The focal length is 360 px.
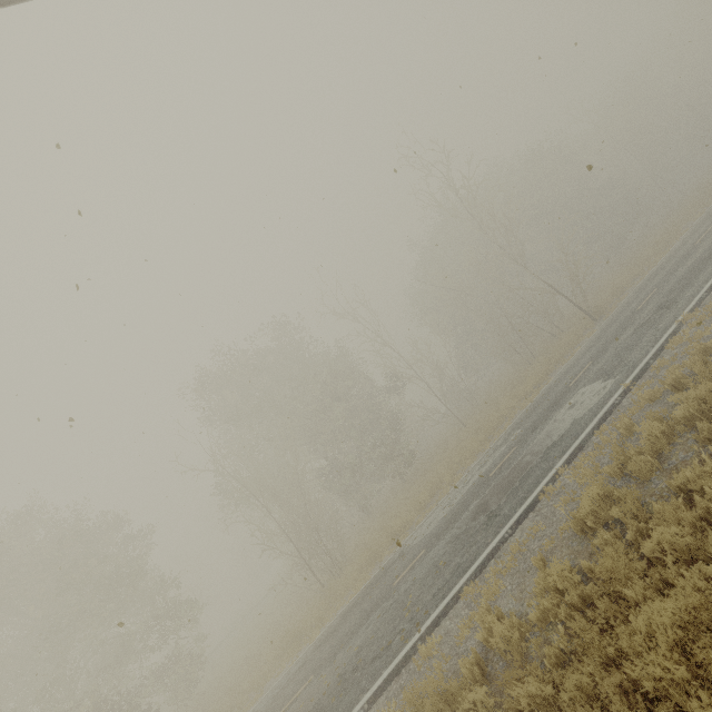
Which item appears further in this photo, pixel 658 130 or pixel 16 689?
pixel 658 130

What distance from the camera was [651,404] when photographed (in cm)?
870

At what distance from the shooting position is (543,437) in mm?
11875

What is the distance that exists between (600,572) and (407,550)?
9.51 meters

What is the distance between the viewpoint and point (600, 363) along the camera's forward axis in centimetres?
1348

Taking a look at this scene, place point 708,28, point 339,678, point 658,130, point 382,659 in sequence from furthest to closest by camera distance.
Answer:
point 708,28, point 658,130, point 339,678, point 382,659

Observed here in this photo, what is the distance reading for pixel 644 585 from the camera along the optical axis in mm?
4738

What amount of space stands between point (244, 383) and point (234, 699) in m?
17.1

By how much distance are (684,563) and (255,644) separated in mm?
25644

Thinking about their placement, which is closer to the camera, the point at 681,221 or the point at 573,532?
the point at 573,532

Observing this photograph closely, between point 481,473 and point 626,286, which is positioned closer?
point 481,473

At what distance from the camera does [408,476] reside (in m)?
29.5

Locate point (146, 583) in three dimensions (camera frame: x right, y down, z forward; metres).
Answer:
(-12.86, 13.95, 21.83)

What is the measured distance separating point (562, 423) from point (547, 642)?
756 centimetres

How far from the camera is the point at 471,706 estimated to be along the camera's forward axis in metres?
5.16

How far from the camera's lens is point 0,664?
1700cm

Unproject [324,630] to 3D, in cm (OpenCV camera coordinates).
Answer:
(-127, 1096, 1423)

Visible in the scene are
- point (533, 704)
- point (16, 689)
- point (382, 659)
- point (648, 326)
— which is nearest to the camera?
point (533, 704)
